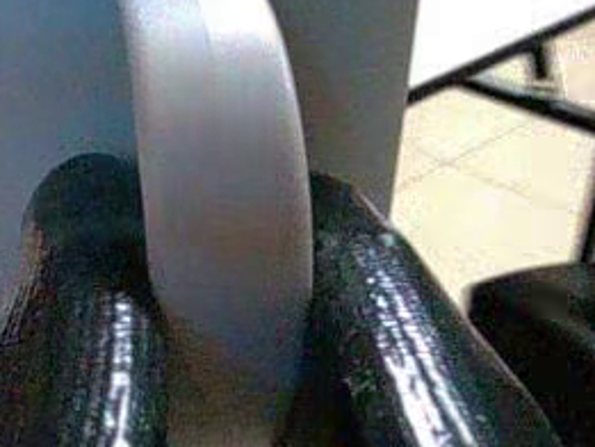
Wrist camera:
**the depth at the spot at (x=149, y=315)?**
around 6.7 centimetres

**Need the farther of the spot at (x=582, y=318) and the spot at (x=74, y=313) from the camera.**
the spot at (x=582, y=318)

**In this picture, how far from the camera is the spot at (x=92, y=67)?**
around 9.1 centimetres

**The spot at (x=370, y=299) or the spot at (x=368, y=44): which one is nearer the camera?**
the spot at (x=370, y=299)

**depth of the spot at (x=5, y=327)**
around 6.5 centimetres

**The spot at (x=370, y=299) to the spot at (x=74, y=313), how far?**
around 2.1 centimetres

